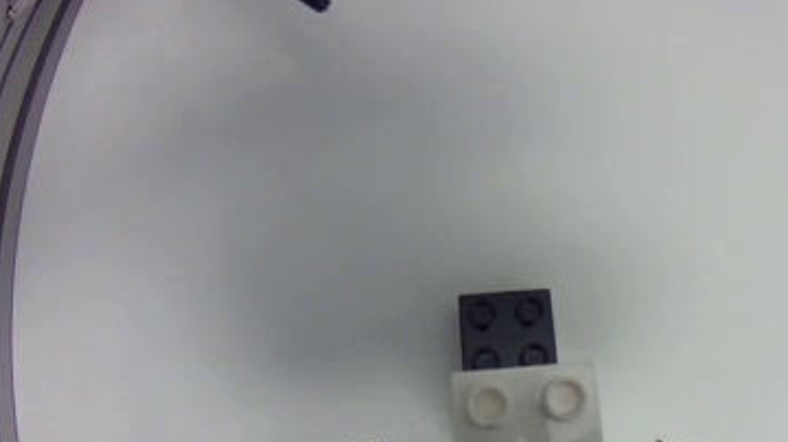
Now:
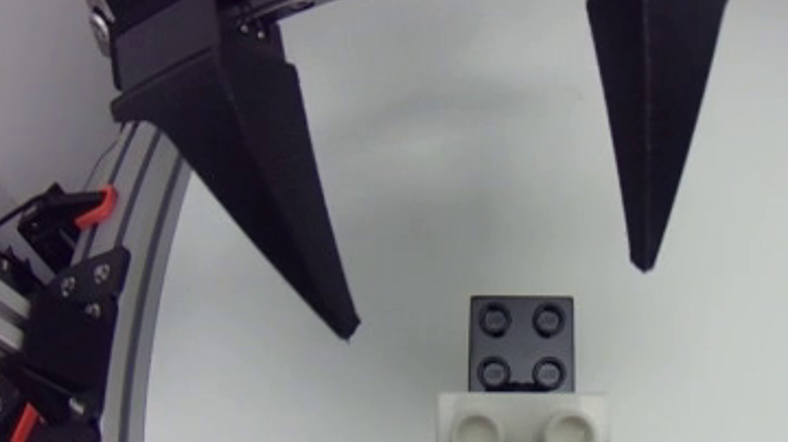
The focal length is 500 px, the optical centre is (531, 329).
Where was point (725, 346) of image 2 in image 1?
[629, 133]
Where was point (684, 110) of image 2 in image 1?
moved
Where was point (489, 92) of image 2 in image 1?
out of view
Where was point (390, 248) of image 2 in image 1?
[240, 69]
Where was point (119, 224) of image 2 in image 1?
out of view
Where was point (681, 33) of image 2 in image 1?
moved
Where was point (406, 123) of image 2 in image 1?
out of view
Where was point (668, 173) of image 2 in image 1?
moved
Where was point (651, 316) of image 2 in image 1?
[533, 101]
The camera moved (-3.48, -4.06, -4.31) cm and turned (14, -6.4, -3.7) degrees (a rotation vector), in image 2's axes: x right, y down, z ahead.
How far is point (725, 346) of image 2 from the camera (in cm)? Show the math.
Match in image 1: (629, 133)
Lens distortion: too large to triangulate
Depth ≈ 25.6 cm
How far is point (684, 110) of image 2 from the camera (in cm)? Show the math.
Match in image 1: it moved, so can't triangulate
Depth ≈ 9.2 cm
